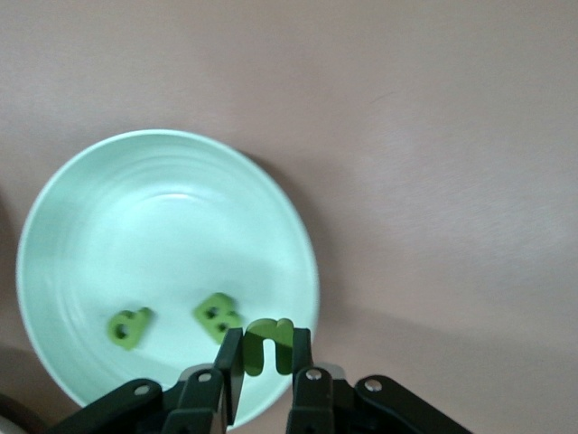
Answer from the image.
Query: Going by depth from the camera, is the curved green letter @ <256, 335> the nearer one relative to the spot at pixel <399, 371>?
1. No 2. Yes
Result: 2
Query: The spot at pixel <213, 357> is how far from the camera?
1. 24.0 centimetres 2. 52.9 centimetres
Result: 1
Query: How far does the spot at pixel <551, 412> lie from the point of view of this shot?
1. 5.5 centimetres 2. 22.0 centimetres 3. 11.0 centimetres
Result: 2
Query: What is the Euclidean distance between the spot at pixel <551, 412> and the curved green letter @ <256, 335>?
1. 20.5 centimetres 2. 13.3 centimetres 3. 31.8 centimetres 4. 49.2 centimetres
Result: 1
